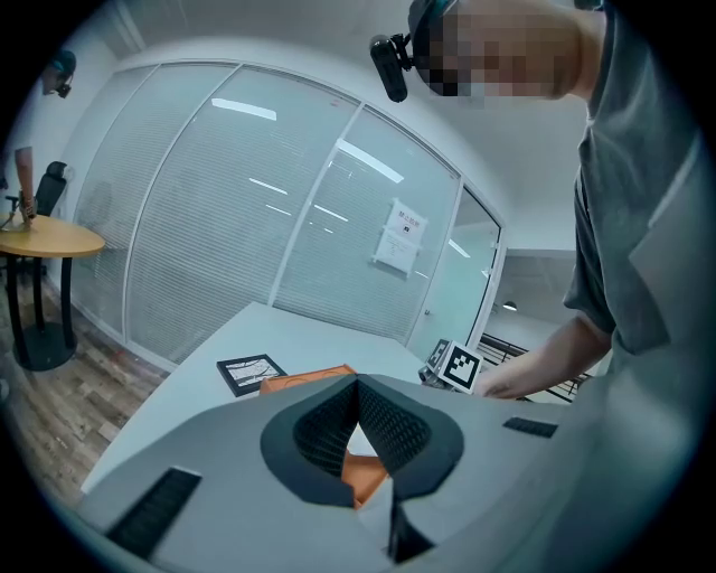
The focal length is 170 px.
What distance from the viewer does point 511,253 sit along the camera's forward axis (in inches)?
68.09

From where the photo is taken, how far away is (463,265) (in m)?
1.52

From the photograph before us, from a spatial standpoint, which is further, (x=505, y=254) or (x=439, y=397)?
(x=505, y=254)

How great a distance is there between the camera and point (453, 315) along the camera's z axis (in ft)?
5.14

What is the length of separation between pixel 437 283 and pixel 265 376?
1.38 metres

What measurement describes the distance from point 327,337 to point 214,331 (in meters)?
0.75

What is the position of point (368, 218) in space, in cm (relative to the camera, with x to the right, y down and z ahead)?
(6.5, -45.6, 108.2)

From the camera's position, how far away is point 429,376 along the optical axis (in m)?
0.26

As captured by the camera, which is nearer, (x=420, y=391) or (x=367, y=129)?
(x=420, y=391)

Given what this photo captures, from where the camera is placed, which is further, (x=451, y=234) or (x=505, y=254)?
(x=505, y=254)

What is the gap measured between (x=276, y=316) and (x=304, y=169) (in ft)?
2.92

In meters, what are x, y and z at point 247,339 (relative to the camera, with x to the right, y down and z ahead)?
(-0.381, 0.182, 0.505)

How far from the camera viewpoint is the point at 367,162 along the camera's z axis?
101.5cm

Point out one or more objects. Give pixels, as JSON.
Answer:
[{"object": "round table", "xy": [45, 235]}]

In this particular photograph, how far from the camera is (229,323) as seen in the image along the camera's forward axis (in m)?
0.54

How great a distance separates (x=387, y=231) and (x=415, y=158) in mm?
693

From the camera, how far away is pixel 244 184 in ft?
2.61

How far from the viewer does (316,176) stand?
0.93 meters
